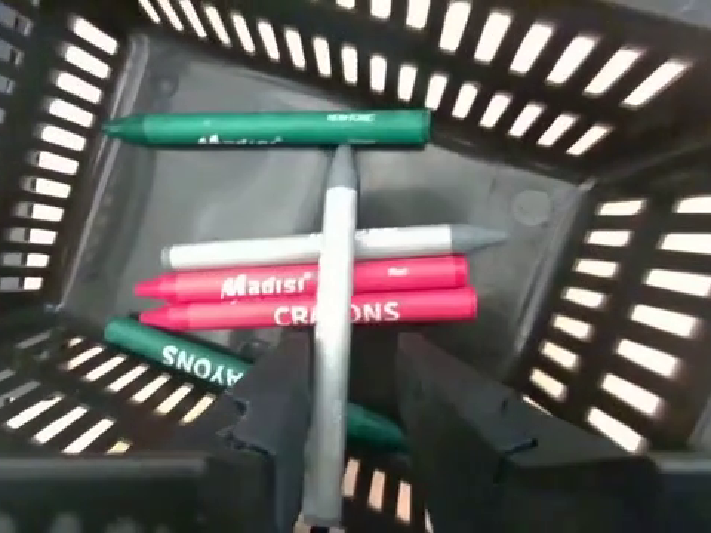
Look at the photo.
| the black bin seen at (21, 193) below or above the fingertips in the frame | above |
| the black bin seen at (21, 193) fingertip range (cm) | 10.1 |
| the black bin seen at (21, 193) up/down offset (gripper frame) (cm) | up by 2.9 |
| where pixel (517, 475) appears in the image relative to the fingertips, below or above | below |
